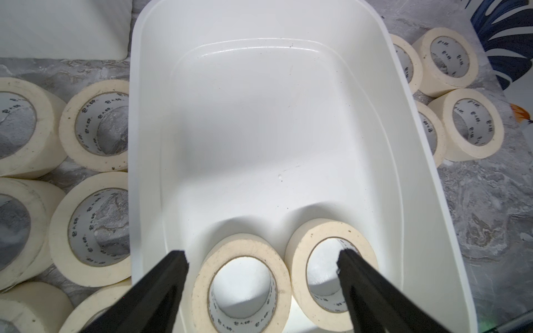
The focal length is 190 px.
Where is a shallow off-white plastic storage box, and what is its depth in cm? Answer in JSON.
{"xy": [276, 133], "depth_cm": 29.5}
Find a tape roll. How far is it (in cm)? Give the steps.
Pixel: (93, 124)
Opposite edges: (92, 169), (94, 83)
Size in pixels = sqrt((94 - 92)^2 + (169 - 83)^2) = 86 px
Actual size: about 10.5 cm
Distance = focal length * actual size / size in pixels = 190 * 10.5 / 86 = 23.2 cm
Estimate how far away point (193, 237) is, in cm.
25.0
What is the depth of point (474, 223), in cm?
31.3
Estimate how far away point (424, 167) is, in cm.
22.6
